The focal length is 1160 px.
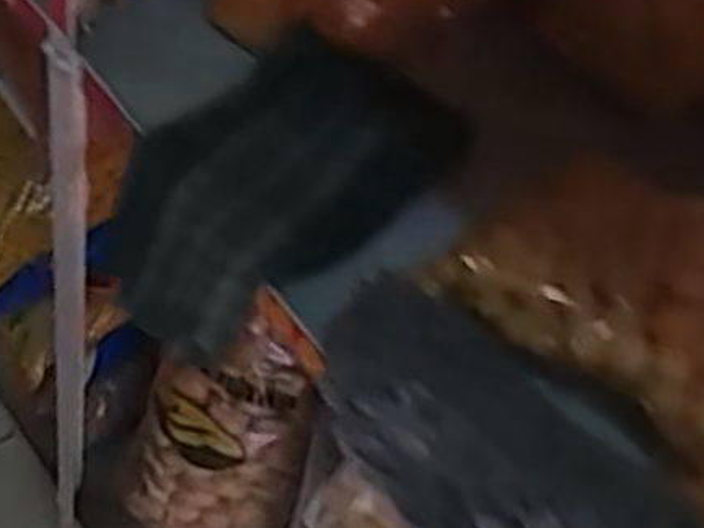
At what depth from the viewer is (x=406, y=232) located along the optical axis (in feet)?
2.13

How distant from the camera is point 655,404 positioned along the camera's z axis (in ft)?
1.87

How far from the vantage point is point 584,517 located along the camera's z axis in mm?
495

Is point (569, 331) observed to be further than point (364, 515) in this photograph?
No

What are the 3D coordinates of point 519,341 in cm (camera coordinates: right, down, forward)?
(8.1, 3.8, 59.5)

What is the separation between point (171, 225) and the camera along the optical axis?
63.4 cm

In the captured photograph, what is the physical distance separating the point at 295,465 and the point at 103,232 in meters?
0.28

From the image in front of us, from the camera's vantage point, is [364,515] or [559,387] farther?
[364,515]

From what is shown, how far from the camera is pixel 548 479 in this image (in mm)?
505

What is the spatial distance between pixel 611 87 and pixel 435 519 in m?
0.35

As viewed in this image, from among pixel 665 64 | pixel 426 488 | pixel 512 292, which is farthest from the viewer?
pixel 665 64

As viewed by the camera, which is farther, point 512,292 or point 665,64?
point 665,64

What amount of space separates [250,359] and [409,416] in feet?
1.45

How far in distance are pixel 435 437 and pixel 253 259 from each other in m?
0.14

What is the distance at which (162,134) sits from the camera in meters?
0.66

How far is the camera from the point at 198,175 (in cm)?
64.9

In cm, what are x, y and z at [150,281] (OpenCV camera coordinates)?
(-11.1, 1.0, 62.9)

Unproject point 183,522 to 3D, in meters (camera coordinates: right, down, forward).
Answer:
(-0.167, 0.253, 1.142)

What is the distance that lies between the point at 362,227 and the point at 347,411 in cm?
13.1

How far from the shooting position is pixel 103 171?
96.7cm

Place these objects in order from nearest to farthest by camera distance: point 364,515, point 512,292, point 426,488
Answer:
point 426,488
point 512,292
point 364,515

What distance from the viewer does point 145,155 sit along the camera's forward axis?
66.2 centimetres

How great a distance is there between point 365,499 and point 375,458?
0.28 meters
